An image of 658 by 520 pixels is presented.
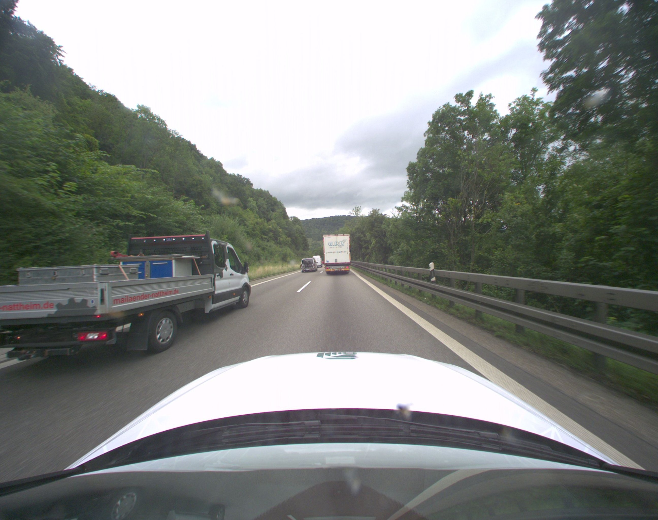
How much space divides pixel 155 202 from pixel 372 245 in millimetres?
45859

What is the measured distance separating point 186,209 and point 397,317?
1633 cm

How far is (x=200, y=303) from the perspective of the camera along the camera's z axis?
5559 millimetres

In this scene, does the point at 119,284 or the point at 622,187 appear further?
the point at 622,187

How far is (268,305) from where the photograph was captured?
8463mm

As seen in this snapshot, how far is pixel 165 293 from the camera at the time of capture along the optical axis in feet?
14.4

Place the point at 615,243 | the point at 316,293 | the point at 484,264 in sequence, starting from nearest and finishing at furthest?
the point at 615,243
the point at 316,293
the point at 484,264

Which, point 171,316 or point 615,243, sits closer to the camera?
point 171,316

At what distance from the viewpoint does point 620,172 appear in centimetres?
910

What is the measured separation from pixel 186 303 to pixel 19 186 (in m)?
4.42

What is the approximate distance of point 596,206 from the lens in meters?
9.01

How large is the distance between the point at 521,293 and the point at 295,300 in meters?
7.00

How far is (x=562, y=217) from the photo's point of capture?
1158 cm

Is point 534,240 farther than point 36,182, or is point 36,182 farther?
point 534,240

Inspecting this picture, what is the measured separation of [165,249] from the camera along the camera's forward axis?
4.89 metres

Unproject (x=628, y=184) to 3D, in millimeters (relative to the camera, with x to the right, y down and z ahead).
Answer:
(8899, -2194, 7419)

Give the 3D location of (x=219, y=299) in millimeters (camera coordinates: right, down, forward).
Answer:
(-2951, 1042, 6361)

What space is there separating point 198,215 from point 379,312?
1620 cm

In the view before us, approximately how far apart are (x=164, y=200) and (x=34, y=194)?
879 centimetres

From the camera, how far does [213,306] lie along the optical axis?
6.12m

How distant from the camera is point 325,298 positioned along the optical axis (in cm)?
944

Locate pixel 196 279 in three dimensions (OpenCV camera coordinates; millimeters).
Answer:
(-2991, 448, 5354)

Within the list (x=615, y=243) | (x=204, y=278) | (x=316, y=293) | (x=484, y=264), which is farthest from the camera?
(x=484, y=264)
